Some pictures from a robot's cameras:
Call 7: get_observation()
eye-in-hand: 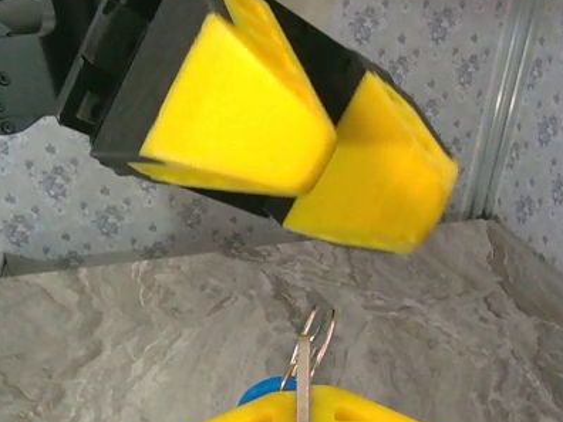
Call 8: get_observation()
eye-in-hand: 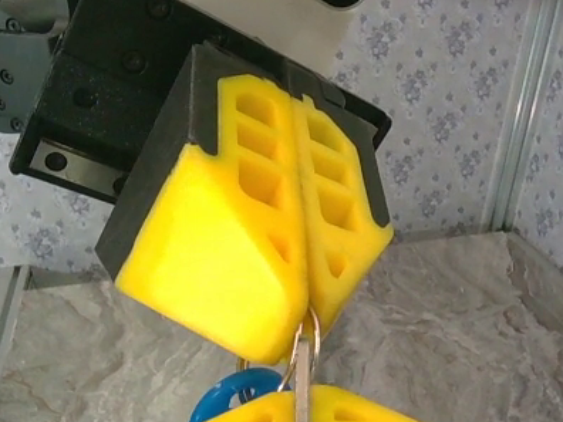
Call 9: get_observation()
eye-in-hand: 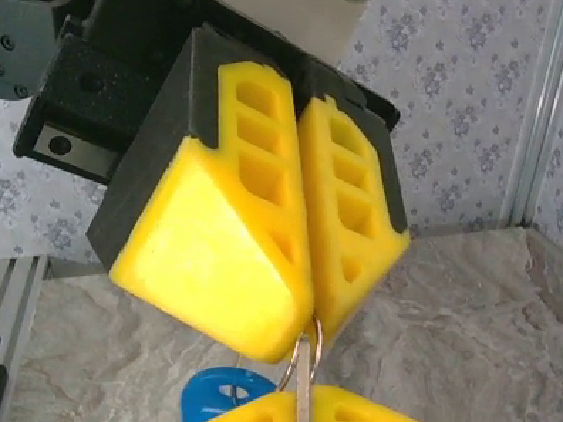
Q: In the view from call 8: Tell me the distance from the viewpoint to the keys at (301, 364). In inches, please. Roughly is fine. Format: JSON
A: {"answer_in": 3}
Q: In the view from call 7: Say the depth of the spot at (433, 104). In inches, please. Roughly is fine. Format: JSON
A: {"answer_in": 32}
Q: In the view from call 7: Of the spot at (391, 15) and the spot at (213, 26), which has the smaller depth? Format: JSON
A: {"answer": "spot at (213, 26)"}
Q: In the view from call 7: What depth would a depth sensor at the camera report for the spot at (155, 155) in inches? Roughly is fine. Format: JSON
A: {"answer_in": 5}
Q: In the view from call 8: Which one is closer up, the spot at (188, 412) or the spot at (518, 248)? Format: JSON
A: {"answer": "spot at (188, 412)"}
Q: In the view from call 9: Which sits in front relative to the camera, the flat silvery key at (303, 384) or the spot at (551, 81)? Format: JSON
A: {"answer": "flat silvery key at (303, 384)"}
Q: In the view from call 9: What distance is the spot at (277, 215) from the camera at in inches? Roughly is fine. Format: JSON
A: {"answer_in": 4}
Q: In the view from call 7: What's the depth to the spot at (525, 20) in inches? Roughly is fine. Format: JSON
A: {"answer_in": 30}
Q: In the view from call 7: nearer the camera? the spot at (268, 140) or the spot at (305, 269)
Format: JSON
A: {"answer": "spot at (268, 140)"}
